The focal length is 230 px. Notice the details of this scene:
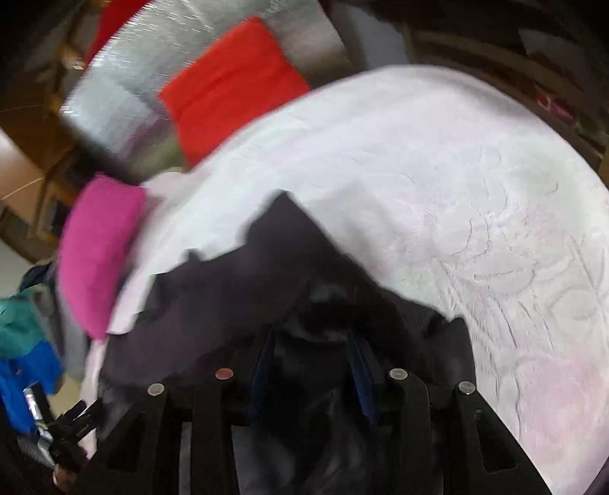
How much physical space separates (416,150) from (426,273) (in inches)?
5.29

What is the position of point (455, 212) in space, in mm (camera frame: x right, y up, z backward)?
(120, 45, -160)

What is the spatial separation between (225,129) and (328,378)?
57.8cm

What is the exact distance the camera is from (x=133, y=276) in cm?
40.3

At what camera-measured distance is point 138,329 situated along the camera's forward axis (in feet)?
0.781

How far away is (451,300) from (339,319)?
0.300ft

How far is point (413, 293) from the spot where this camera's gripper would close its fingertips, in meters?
0.089

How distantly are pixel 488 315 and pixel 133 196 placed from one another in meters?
0.537

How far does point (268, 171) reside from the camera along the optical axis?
0.306 m

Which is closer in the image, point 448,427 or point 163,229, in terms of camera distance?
point 448,427

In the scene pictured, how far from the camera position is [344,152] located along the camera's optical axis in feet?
0.830

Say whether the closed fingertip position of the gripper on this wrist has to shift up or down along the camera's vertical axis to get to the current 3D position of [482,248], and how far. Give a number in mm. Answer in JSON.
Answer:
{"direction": "up", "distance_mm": 51}

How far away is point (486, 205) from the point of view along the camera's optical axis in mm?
148

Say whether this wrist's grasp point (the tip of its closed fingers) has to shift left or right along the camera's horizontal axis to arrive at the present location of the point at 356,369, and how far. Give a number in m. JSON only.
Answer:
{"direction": "right", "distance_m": 0.019}

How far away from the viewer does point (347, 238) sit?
0.684 feet

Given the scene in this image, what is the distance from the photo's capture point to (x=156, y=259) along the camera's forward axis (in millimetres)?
369

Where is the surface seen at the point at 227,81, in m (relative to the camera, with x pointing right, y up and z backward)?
(-0.212, 0.493, -0.447)

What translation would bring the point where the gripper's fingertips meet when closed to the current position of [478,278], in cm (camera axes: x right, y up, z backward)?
(12.5, 2.9, -1.2)

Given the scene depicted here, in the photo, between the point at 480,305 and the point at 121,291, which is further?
the point at 121,291

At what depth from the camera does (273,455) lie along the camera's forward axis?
96 mm

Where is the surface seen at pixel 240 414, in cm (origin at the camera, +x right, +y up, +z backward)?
(-2.1, -4.6, -6.1)

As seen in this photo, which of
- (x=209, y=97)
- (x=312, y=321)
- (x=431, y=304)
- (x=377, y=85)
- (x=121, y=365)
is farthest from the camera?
(x=209, y=97)

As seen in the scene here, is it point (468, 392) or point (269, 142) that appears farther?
point (269, 142)

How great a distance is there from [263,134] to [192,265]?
28.1cm

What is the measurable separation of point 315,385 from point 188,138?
67.4 centimetres

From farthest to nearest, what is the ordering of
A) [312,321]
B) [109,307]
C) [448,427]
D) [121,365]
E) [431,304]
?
[109,307] → [121,365] → [431,304] → [312,321] → [448,427]

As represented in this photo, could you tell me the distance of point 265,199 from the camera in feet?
0.906
